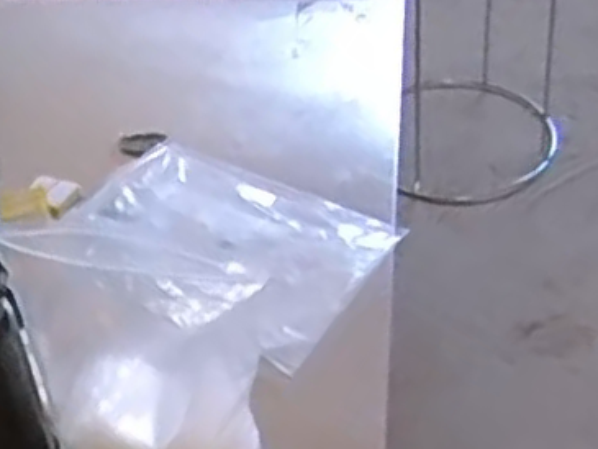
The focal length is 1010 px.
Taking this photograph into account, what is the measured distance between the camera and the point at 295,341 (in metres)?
0.853

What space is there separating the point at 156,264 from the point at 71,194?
0.428 m

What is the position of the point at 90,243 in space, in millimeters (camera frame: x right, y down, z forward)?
(-128, 11, 615)

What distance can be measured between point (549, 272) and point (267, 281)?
2.653ft

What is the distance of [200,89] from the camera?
1.266 m

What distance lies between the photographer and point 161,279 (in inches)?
23.75

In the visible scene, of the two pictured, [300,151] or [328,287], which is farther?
[300,151]

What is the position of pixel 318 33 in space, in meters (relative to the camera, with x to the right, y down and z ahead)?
(0.026, -0.253, 1.328)

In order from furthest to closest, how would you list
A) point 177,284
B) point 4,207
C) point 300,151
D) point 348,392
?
point 300,151 → point 4,207 → point 348,392 → point 177,284

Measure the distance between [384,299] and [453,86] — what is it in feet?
3.811

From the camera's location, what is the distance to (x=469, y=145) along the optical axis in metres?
1.878

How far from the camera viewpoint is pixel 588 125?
191.9 cm

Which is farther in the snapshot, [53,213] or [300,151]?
[300,151]

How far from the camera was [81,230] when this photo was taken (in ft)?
2.068

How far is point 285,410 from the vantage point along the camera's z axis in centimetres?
80.6

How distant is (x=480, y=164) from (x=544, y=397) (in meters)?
0.558

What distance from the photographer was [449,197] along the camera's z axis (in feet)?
5.859

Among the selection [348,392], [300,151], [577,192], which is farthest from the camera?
[577,192]

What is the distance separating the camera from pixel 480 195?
1.767 metres

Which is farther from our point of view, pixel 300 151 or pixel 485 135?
pixel 485 135

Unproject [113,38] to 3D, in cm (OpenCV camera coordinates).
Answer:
(-24.1, -24.2, 129.8)

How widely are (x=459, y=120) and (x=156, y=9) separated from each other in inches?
30.54

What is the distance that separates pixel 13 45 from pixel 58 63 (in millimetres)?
82
